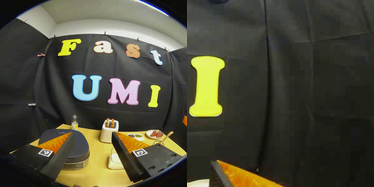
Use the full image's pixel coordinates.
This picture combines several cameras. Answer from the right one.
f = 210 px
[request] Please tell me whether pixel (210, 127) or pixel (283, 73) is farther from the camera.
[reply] pixel (283, 73)
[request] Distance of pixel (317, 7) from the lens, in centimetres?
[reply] 101.6 cm
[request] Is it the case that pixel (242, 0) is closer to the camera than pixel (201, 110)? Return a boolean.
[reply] false
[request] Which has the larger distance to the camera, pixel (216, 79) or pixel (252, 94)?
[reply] pixel (252, 94)
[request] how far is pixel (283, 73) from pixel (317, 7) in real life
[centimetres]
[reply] 45.6 cm
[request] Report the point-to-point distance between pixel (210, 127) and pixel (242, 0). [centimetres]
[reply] 85.6 cm
